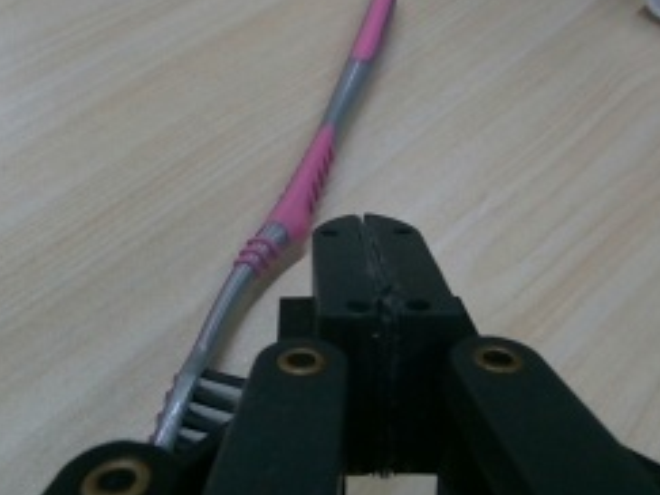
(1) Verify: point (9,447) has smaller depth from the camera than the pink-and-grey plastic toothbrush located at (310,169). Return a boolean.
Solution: true
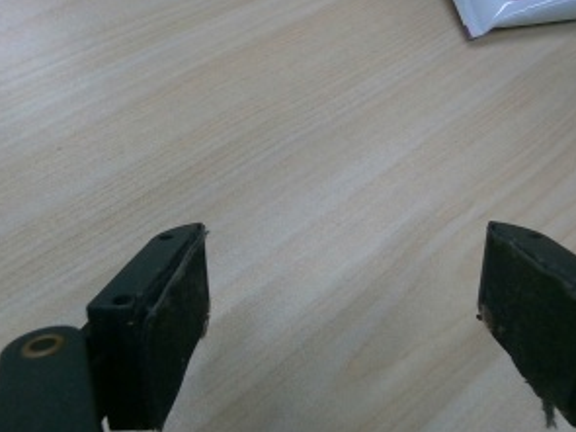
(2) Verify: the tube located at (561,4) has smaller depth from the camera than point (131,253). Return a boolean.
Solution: false
